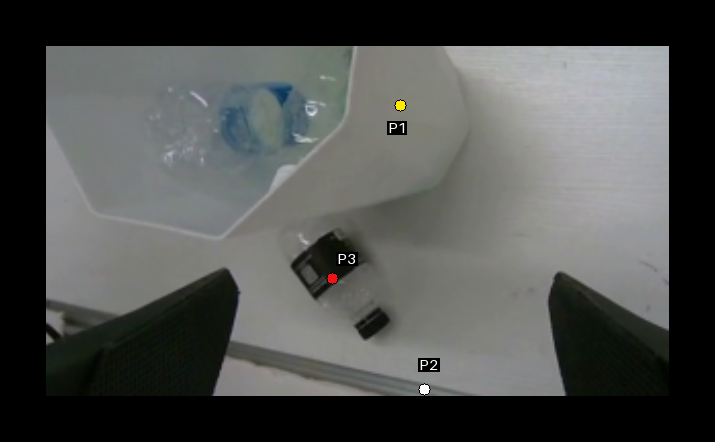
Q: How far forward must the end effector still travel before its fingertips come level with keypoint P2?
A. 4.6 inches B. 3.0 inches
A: A
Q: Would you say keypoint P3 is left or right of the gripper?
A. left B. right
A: A
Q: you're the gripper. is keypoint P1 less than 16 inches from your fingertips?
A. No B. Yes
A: B
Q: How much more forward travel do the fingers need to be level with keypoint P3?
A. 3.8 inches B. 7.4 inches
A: B
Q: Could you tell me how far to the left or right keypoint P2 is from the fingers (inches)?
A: Right: 0.6 inches
